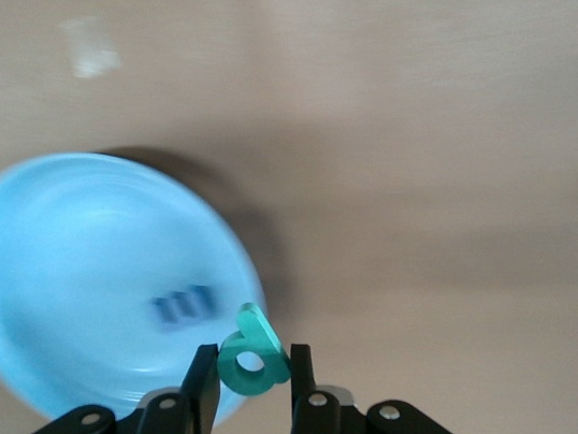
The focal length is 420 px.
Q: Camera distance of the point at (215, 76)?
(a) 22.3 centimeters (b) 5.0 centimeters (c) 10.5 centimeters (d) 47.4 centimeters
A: a
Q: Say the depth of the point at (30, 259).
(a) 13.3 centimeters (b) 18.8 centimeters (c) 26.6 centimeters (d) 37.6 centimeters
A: c
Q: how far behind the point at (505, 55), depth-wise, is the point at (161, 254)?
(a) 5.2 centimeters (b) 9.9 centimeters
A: a
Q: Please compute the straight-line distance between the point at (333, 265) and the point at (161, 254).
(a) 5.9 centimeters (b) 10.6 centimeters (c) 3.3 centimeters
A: b
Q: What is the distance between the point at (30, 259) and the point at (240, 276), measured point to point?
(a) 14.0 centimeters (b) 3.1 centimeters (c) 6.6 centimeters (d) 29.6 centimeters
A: a
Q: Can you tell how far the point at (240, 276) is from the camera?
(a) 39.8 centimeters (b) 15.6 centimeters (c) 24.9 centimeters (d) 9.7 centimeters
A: c
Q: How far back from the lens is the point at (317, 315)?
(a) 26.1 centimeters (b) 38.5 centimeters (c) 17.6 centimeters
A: a
